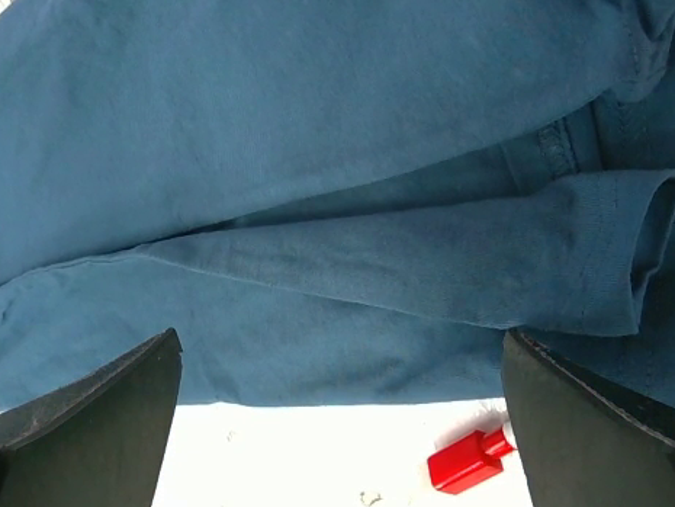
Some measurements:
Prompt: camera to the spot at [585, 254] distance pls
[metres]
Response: 0.147 metres

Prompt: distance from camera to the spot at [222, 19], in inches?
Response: 8.5 inches

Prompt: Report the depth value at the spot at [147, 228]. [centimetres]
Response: 27.7 centimetres

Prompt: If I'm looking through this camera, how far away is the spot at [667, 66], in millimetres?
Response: 141 millimetres

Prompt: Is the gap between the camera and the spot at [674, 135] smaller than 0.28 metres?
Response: yes

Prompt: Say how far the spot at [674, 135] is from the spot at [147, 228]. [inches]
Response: 8.8 inches

